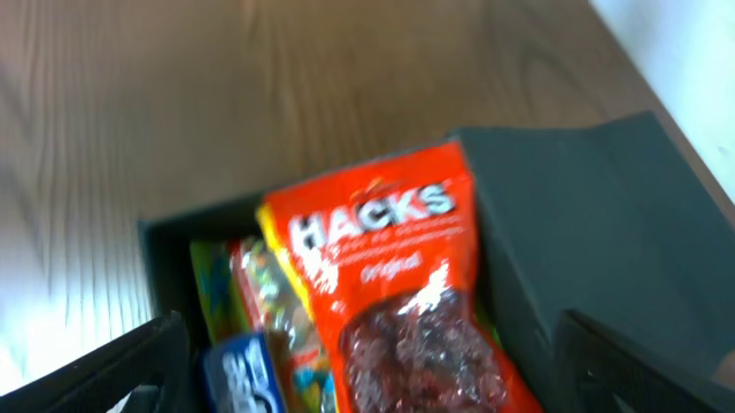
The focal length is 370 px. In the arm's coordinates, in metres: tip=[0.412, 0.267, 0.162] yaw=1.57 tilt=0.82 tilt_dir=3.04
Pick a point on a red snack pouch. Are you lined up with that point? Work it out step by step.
Red snack pouch: at (369, 228)
Where the gripper would land if lowered straight down: (342, 347)
Gap right in the image ≈ 0.012 m
Gap up in the image ≈ 0.059 m
Image right, in the arm's axes = (cos(yaw), sin(yaw)) = (cos(1.57), sin(1.57)) = (0.001, 1.000)
Image up, in the arm's axes = (-sin(yaw), cos(yaw)) = (-1.000, 0.001)
Move = gap right × image right + gap up × image up = 0.012 × (0.001, 1.000) + 0.059 × (-1.000, 0.001) = (-0.059, 0.012) m
Target = tip + move = (0.412, 0.267) + (-0.059, 0.012) = (0.353, 0.279) m
Length of the move = √((-0.059)² + 0.012²) = 0.060 m
Lined up (within 0.02 m)? 0.060 ≥ 0.02, so no
